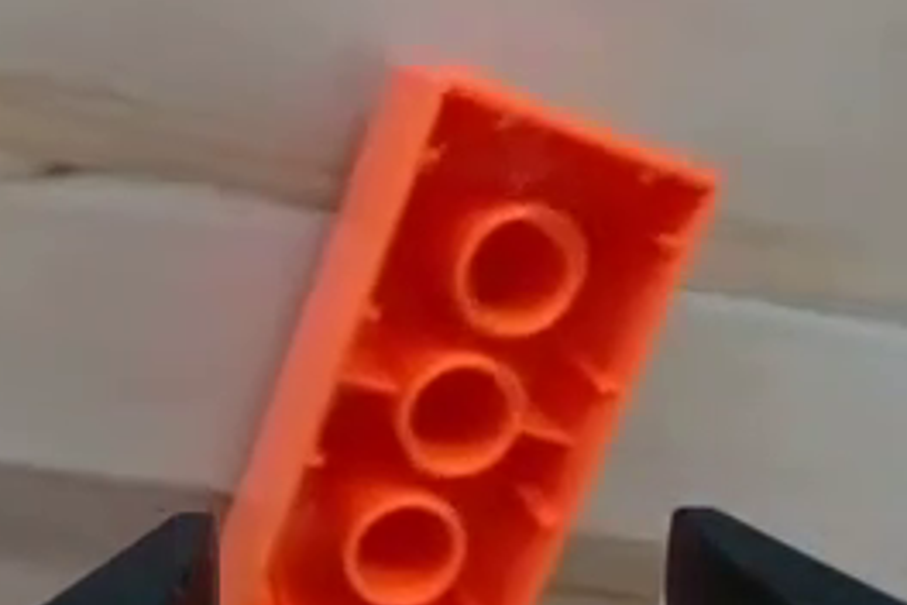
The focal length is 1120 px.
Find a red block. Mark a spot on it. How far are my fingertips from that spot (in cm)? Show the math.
Where the fingertips would meet: at (459, 553), depth: about 10.9 cm
Red block: at (472, 390), depth: about 12.3 cm
Ahead = object depth - fingertip depth = 12.3 - 10.9 = 1.4 cm
Right of the fingertips: about 0.3 cm
Down from the fingertips: about -1.6 cm
Distance = sqrt(ahead^2 + right^2 + down^2) = sqrt(1.4^2 + 0.3^2 + (-1.6)^2) = 2.1 cm
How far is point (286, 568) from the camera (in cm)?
12.5
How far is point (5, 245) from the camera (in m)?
0.122
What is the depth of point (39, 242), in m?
0.122
